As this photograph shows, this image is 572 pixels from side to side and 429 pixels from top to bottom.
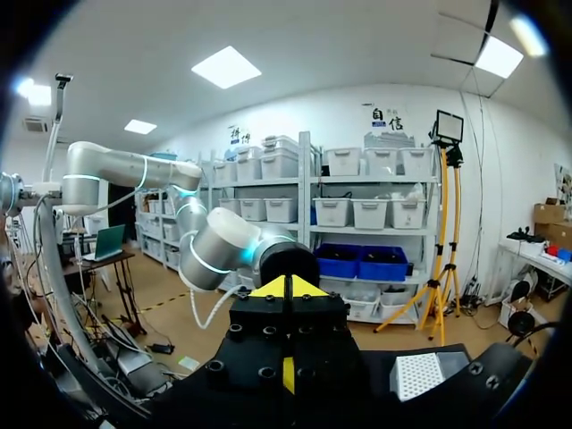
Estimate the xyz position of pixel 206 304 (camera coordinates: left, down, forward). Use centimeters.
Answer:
(94.4, 109.0, 180.1)

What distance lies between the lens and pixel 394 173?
134.7cm

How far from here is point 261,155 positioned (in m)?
1.894

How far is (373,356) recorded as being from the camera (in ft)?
1.126

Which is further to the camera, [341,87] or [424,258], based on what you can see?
[341,87]

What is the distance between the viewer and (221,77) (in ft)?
5.570

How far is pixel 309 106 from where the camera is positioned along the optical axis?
2.155 m

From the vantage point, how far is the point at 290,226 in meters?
1.686

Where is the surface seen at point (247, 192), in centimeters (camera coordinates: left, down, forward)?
(56.3, -21.3, 244.5)

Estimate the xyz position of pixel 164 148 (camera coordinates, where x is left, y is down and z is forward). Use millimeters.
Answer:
(3001, -1429, 3610)

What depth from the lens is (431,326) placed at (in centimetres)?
111.5

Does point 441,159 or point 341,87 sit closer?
point 441,159

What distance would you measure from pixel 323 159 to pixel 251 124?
1240 mm

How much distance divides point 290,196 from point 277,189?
0.188m

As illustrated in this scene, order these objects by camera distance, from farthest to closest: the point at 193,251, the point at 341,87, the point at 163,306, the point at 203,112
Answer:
1. the point at 203,112
2. the point at 341,87
3. the point at 163,306
4. the point at 193,251

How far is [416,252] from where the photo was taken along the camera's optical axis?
165.9 cm

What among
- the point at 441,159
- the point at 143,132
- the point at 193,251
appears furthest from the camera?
the point at 143,132

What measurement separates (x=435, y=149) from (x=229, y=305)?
251.2 centimetres

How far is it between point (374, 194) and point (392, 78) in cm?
145.5

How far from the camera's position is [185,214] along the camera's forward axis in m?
0.447

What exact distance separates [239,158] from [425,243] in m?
2.175

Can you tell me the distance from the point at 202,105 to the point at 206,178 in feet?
4.073

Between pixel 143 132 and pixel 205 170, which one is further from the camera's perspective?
pixel 143 132
